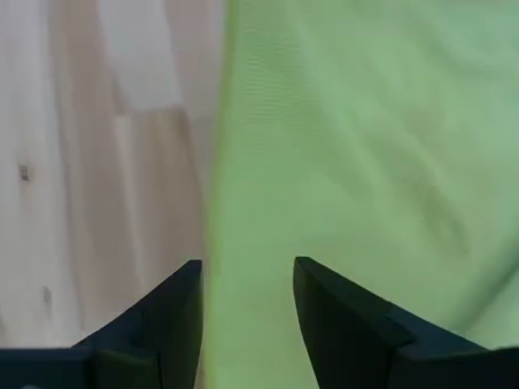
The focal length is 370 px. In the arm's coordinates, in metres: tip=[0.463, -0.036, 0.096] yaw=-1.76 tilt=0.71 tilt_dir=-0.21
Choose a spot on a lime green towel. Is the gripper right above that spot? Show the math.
Lime green towel: pixel (396, 164)
Spot straight below the gripper: (229, 309)
Error right in the image ≈ 0.103 m
Error up in the image ≈ 0.085 m
Image right, in the arm's axes = (cos(yaw), sin(yaw)) = (cos(-1.76), sin(-1.76)) = (-0.188, -0.982)
Image up, in the arm's axes = (-sin(yaw), cos(yaw)) = (0.982, -0.188)
Move = error right × image right + error up × image up = 0.103 × (-0.188, -0.982) + 0.085 × (0.982, -0.188) = (0.064, -0.117) m
Target = tip + move = (0.463, -0.036) + (0.064, -0.117) = (0.527, -0.153) m
Distance to move = √(0.064² + (-0.117)²) = 0.133 m
Lined up (within 0.02 m)? 0.133 ≥ 0.02, so no
